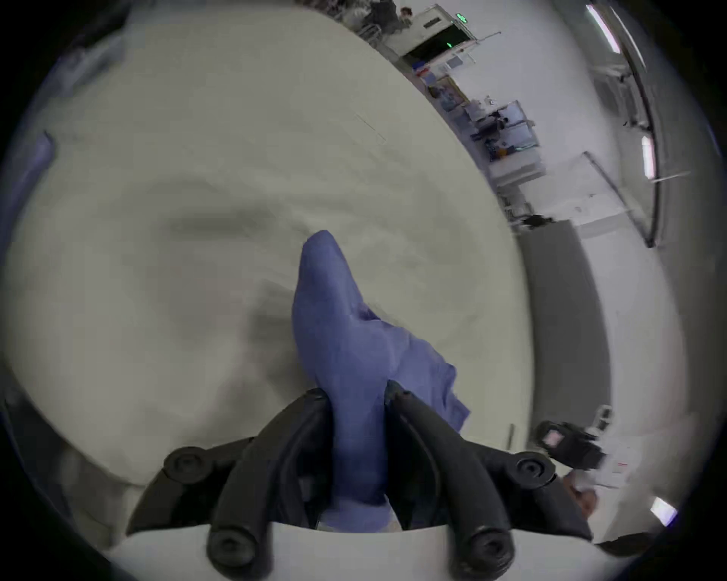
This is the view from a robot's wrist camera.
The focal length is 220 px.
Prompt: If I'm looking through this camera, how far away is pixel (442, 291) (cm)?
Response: The z-distance from the camera to pixel (442, 291) is 37.2 cm.

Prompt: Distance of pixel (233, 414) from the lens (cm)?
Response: Pixel (233, 414) sits 13.3 cm from the camera.

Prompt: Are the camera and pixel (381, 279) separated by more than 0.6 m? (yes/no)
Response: no

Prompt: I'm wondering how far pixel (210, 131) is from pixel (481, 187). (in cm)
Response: The actual distance between pixel (481, 187) and pixel (210, 131) is close to 124.1 cm.

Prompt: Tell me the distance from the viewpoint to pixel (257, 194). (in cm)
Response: Looking through the camera, pixel (257, 194) is about 18.6 cm away.

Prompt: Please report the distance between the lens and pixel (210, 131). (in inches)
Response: The camera is separated from pixel (210, 131) by 6.1 in.

